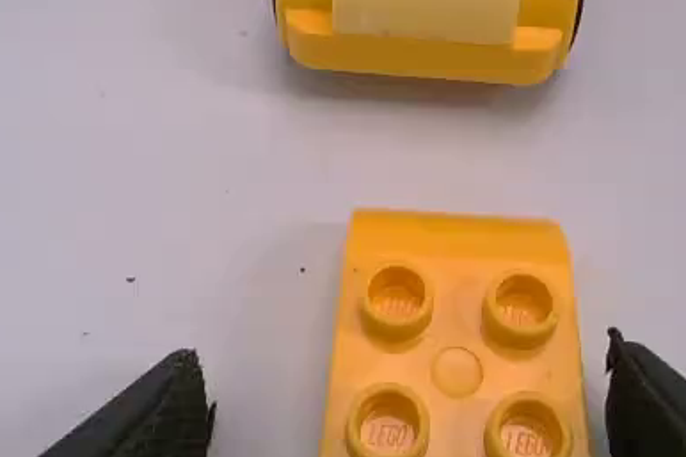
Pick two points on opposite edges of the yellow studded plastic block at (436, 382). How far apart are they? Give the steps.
True size ≈ 3.1 cm
Endpoints: (329, 382), (582, 382)
Apparent size = 582 − 329 = 253 px
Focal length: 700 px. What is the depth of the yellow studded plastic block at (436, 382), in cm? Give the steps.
Distance from the camera = focal length × true size / apparent size = 700 × 3.1 / 253 = 8.6 cm
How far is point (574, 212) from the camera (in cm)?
12.5
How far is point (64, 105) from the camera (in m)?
0.14
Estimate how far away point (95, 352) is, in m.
0.10
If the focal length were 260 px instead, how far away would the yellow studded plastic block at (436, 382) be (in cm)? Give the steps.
Distance from the camera = focal length × true size / apparent size = 260 × 3.1 / 253 = 3.2 cm
